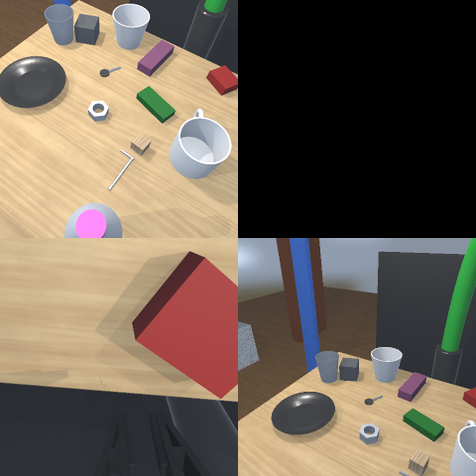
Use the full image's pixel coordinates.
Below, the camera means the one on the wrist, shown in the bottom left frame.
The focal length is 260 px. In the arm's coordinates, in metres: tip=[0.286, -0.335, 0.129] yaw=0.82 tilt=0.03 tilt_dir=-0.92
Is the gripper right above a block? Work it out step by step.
Block: at (208, 327)
Where the gripper would land: (131, 355)
Error right in the picture ~ 0.035 m
Error up in the picture ~ 0.027 m
Picture right, in the arm's axes = (cos(yaw), sin(yaw)) = (cos(0.82), sin(0.82)) = (0.682, 0.731)
Picture up, in the arm's axes = (-sin(yaw), cos(yaw)) = (-0.731, 0.682)
Move = error right * picture right + error up * picture up = 0.035 * (0.682, 0.731) + 0.027 * (-0.731, 0.682) = (0.004, 0.044) m
Target = tip + move = (0.286, -0.335) + (0.004, 0.044) = (0.290, -0.291) m
Length of the move = sqrt(0.004**2 + 0.044**2) = 0.044 m
Lined up (within 0.02 m)? 0.044 >= 0.02, so no
